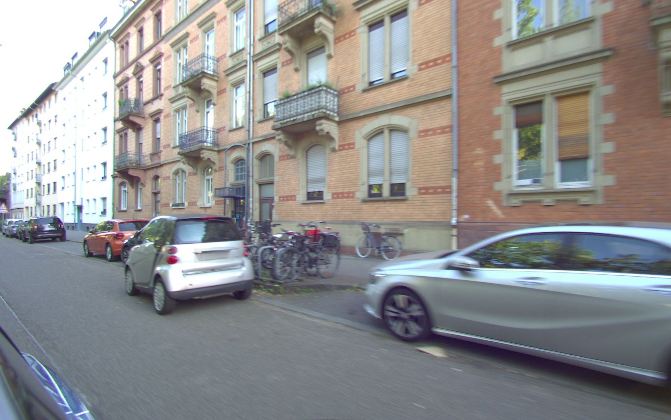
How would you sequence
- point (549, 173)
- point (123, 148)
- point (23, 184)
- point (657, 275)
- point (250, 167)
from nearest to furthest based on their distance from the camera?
point (657, 275), point (549, 173), point (250, 167), point (123, 148), point (23, 184)

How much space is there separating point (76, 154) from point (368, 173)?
37.0 metres

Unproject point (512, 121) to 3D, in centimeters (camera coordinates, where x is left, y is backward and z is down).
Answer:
(-456, -873, -212)

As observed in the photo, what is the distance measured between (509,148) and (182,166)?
17.6m

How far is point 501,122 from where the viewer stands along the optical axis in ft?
28.9

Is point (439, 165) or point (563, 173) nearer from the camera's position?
point (563, 173)

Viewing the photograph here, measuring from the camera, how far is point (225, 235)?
5864 mm

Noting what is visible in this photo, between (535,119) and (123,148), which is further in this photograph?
(123,148)

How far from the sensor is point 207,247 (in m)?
5.58

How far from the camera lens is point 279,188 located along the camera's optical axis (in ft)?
47.5

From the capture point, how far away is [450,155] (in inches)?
379

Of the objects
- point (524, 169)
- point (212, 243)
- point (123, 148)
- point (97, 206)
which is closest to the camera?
point (212, 243)

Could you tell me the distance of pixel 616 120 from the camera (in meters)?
7.28

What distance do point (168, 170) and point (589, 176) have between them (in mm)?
21110

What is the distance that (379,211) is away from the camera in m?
11.2

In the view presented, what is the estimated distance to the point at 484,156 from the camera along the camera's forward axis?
9.02 m

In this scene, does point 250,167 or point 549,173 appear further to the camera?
point 250,167

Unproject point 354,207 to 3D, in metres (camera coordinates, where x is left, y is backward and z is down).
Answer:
(-0.82, -11.83, -0.06)

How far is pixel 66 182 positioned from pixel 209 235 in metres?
42.9

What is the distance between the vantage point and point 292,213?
1392cm

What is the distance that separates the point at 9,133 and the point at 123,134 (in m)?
56.3

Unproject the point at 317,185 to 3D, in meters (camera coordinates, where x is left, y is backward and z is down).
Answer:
(0.48, -13.31, -0.87)

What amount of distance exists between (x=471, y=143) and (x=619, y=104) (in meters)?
3.03
